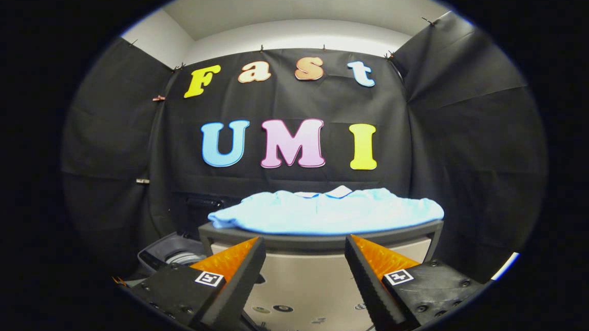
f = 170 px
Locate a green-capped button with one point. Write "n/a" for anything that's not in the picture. n/a
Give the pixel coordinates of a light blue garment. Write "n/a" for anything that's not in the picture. (328, 211)
